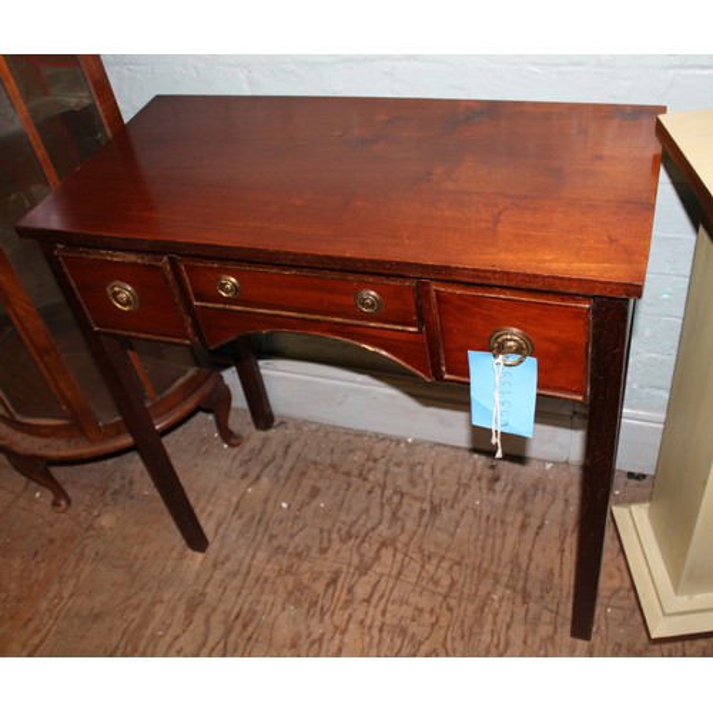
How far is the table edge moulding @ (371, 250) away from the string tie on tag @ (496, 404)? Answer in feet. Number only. 0.9
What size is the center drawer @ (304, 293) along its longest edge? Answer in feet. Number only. 1.0
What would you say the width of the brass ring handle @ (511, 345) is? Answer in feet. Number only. 0.2
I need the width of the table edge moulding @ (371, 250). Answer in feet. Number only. 2.8
